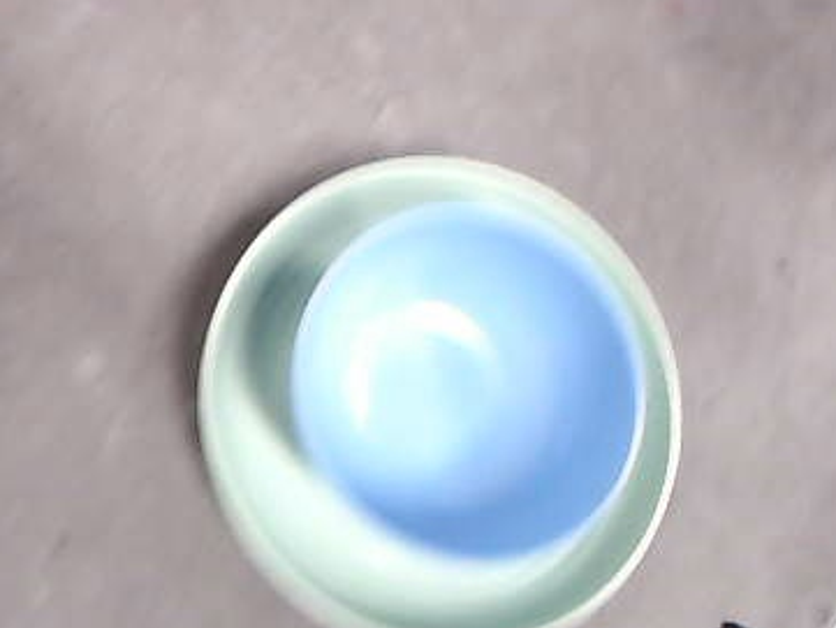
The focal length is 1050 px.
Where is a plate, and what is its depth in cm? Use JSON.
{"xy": [258, 337], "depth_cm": 41.8}
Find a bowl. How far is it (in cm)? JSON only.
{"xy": [464, 378], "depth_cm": 44.2}
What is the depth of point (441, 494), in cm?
41.8
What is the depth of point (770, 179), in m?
0.50
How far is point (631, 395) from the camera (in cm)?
40.4
